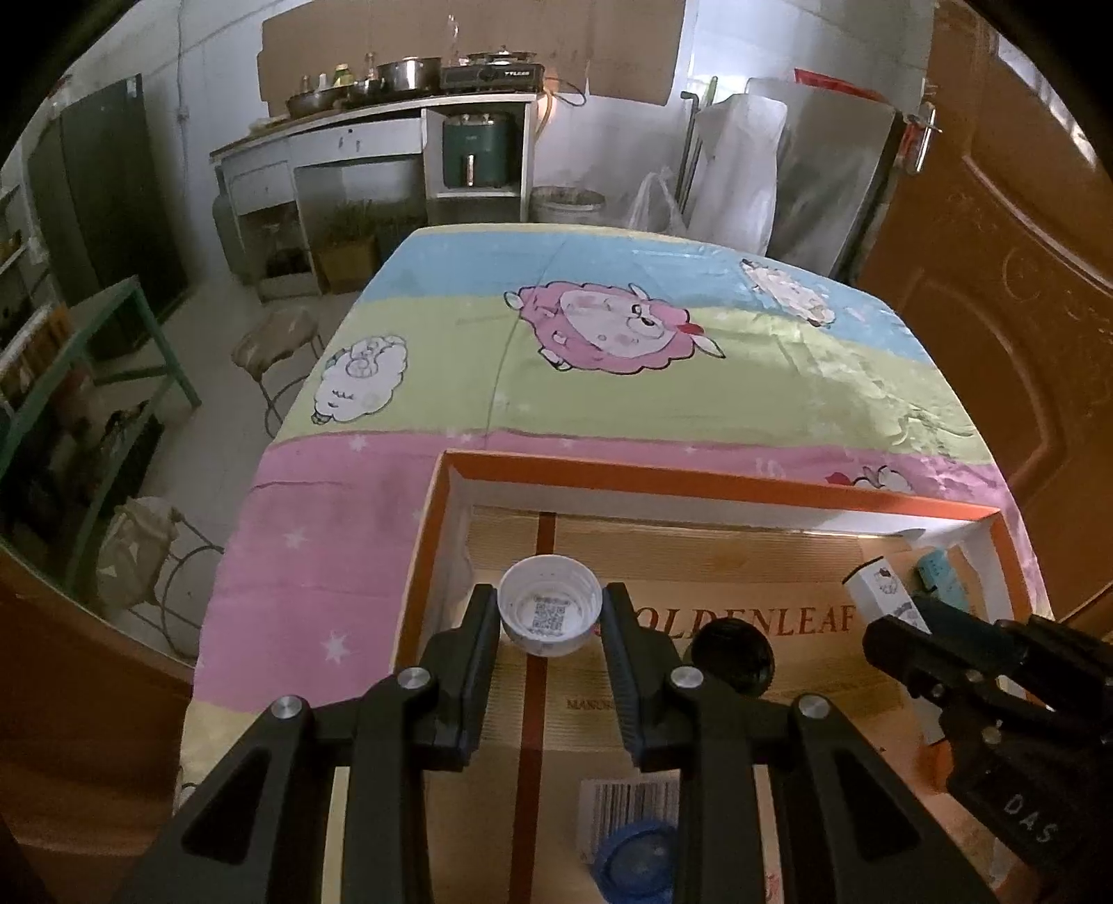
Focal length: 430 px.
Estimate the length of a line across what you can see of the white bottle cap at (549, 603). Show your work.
True size ≈ 3.1 cm
Opposite edges: (546, 554), (554, 656)
Size in the image = √((554 − 546)² + (656 − 554)²) = 102 px
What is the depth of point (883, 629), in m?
0.11
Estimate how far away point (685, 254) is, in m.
0.33
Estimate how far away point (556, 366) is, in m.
0.22
